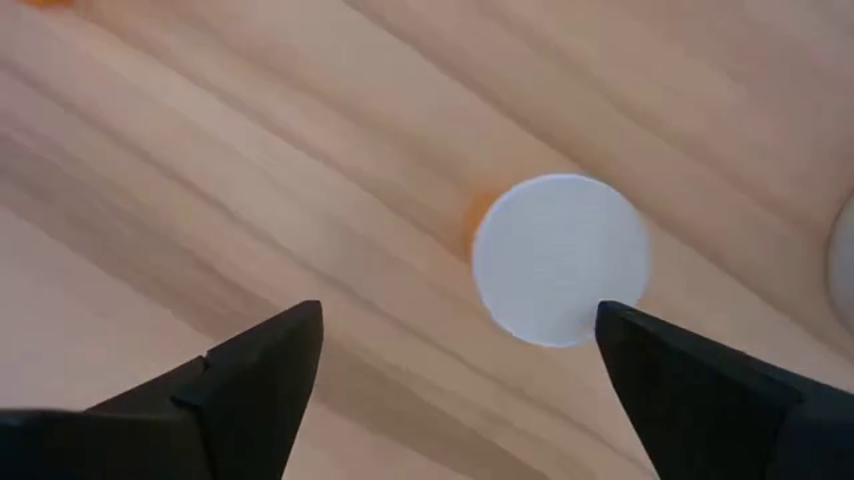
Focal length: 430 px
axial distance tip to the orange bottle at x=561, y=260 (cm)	1.0
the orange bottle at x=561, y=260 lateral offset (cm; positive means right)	+2.6
